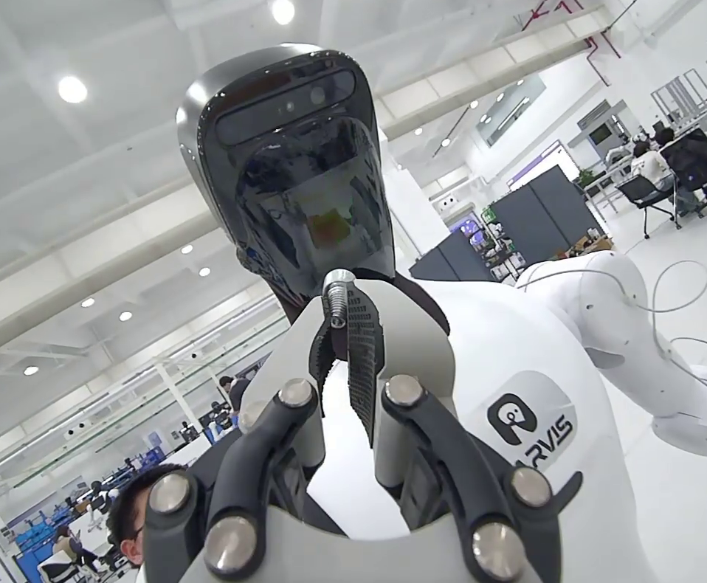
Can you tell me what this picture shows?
A two-fingered gripper holds a small threaded metal piece in front of a white robot with a glossy black head, in a bright, spacious workspace with people in the background.
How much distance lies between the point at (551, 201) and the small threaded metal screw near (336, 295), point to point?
They're about 15.3 feet apart.
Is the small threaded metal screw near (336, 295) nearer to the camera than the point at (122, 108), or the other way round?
It looks like the small threaded metal screw near (336, 295) is nearer.
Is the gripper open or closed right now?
Nearly closed, with its fingertips pinched together.
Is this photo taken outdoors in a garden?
No, it's indoors.
